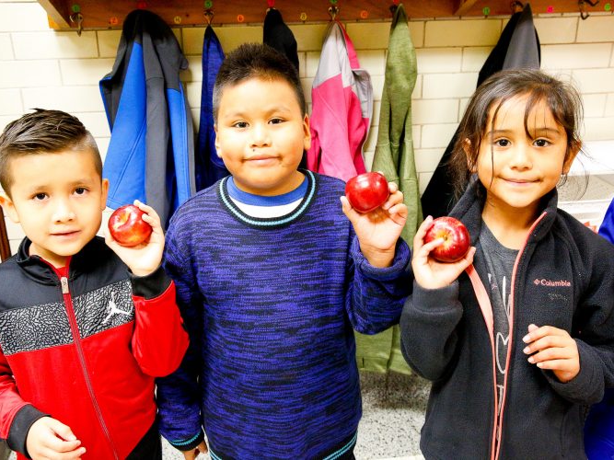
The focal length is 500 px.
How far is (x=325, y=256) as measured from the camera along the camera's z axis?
1132mm

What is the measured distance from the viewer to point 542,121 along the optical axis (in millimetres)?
1031

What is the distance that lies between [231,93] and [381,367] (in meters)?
1.65

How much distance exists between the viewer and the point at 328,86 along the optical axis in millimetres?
2133

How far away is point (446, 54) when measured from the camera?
240 centimetres

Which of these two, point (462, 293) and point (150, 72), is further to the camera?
point (150, 72)

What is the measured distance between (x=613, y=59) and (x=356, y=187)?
224 centimetres

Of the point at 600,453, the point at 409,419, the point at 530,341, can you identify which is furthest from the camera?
the point at 409,419

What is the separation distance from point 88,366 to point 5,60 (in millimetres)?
1775

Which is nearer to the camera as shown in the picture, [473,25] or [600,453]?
[600,453]

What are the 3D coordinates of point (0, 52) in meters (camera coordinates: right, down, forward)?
(-1.38, -0.80, 2.20)

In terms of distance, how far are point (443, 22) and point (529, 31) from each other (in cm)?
40

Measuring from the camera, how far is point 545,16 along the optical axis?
94.5 inches

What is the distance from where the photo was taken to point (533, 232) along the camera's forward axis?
1.06 m

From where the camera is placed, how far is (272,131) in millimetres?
1074

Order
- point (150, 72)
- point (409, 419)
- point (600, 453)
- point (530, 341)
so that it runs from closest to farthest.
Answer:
1. point (530, 341)
2. point (600, 453)
3. point (150, 72)
4. point (409, 419)

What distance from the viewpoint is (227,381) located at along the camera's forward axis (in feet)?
3.89

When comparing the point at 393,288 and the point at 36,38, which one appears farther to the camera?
the point at 36,38

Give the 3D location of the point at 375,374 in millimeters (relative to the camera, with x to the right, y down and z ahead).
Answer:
(359, 766, 2635)

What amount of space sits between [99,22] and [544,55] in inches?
82.5

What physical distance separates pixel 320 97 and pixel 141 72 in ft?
2.47

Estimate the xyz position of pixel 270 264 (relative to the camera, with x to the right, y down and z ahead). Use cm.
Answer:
(-8, 8, 111)

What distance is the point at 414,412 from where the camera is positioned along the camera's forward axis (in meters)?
2.41
